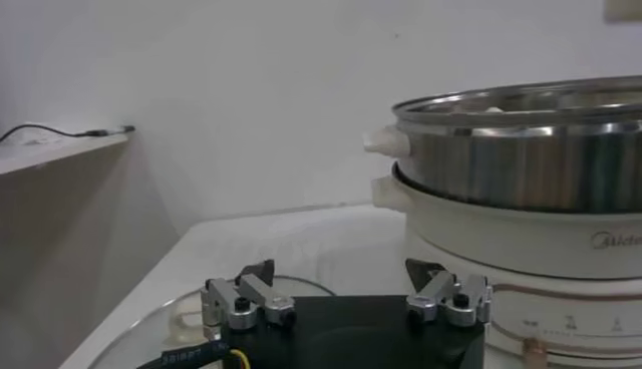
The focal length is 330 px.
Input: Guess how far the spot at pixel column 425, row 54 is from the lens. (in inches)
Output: 24.0 inches
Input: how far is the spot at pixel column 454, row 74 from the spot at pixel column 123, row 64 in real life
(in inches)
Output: 24.9 inches
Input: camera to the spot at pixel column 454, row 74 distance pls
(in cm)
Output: 62.1 centimeters
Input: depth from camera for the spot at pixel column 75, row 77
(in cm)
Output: 63.6 centimeters
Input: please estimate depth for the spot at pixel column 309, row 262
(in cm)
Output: 50.0 centimeters
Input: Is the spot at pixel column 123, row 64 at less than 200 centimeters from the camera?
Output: yes
